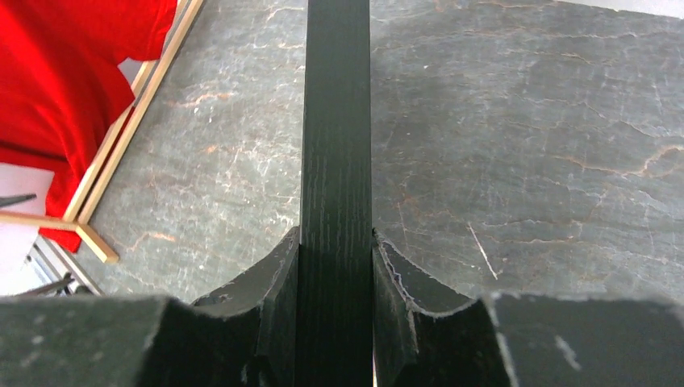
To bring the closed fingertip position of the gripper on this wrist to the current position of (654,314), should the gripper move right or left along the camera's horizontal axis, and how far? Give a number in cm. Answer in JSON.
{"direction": "right", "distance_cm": 3.1}

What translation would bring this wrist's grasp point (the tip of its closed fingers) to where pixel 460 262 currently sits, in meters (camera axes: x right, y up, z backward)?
(0.139, -0.061, -0.251)

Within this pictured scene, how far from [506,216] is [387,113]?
0.20 meters

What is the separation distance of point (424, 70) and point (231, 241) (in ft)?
1.24

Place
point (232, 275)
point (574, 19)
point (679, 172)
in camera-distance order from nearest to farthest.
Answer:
point (679, 172), point (574, 19), point (232, 275)

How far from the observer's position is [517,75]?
0.42 m

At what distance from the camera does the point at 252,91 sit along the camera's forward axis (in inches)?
23.28

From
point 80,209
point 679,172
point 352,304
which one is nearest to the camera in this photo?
point 352,304

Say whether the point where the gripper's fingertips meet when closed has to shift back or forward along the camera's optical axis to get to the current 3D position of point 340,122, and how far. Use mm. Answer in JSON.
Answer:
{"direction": "back", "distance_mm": 19}

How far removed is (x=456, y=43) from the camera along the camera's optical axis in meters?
0.46

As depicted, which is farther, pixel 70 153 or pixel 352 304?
pixel 70 153

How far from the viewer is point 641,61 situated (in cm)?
36.8

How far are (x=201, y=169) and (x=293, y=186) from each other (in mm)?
194

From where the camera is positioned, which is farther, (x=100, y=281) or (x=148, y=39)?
(x=100, y=281)

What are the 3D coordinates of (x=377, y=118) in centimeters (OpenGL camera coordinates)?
(5.1, 10.6, -48.3)

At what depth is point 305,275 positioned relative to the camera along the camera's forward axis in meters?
0.12

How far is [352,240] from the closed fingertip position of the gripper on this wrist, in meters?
0.03

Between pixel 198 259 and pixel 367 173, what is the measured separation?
509mm

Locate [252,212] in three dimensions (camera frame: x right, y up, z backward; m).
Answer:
(-0.136, -0.027, -0.538)

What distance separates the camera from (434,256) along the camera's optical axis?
1.354ft

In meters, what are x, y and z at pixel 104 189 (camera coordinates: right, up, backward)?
(-0.479, 0.010, -0.703)

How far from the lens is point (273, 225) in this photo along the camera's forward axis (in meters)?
0.52

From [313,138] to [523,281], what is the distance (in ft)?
1.11

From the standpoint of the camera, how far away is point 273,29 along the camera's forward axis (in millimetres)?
603

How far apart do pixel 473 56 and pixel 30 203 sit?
2.921 feet

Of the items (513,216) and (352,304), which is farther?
(513,216)

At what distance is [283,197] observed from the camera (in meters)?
0.52
